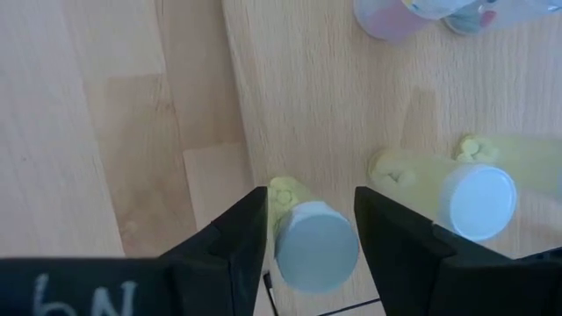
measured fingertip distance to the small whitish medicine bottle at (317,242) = 2.6 centimeters
